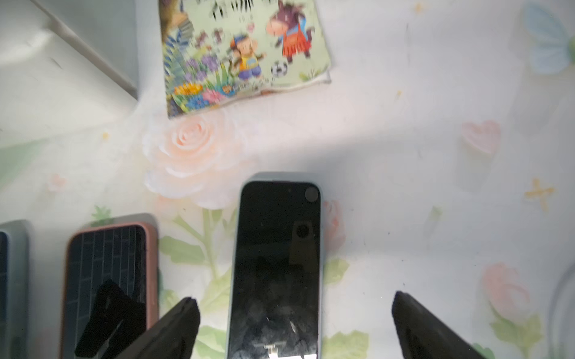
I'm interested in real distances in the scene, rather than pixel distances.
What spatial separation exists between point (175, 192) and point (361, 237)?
176mm

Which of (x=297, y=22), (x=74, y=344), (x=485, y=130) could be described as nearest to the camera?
(x=74, y=344)

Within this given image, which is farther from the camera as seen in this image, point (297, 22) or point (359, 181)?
point (297, 22)

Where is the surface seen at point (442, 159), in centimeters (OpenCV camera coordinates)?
(14.5, -1.7, 19.0)

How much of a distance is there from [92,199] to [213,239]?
0.13 meters

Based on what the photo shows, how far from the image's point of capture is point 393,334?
0.16 meters

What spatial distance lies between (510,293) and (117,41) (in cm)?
40.6

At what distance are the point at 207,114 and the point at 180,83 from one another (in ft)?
0.15

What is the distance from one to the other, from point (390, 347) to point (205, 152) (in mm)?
226

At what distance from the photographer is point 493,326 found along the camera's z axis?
158 millimetres

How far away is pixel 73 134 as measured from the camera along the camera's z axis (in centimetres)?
21.5

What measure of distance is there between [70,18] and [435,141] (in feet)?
1.02

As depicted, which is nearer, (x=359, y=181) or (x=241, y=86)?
(x=359, y=181)

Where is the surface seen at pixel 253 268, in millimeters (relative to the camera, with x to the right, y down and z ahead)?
(-28, 70, 169)

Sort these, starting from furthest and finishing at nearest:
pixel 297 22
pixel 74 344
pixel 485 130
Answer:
1. pixel 297 22
2. pixel 485 130
3. pixel 74 344

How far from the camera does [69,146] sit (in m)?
0.21

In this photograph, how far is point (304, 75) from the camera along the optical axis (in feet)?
0.69

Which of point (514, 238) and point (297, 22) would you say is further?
point (297, 22)

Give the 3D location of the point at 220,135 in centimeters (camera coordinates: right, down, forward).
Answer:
(-6.7, -4.0, 20.6)

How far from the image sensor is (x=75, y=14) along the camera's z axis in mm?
160

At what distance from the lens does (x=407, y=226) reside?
178mm

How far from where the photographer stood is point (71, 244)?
17.6cm

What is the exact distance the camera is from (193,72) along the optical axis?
22.1cm
